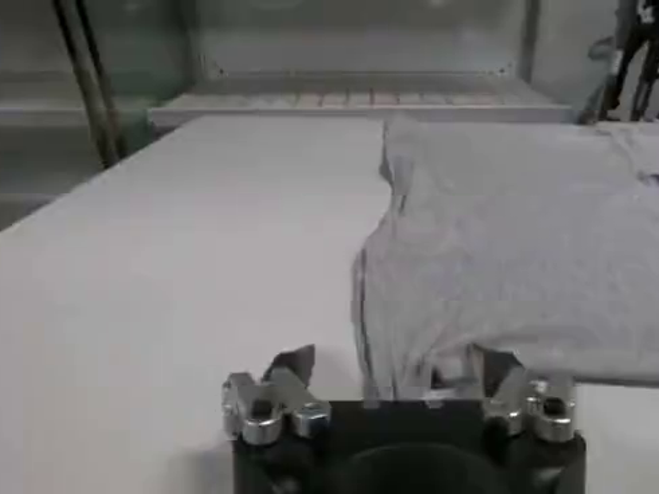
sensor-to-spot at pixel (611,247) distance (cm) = 30
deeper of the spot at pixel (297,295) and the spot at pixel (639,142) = spot at pixel (639,142)
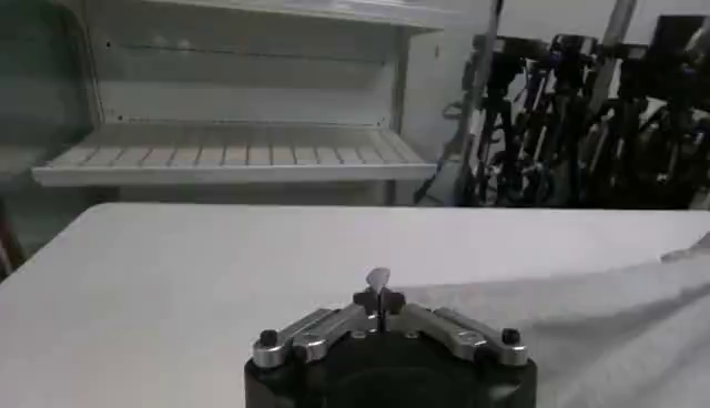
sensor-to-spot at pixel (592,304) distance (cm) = 40
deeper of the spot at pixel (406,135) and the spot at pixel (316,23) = spot at pixel (406,135)
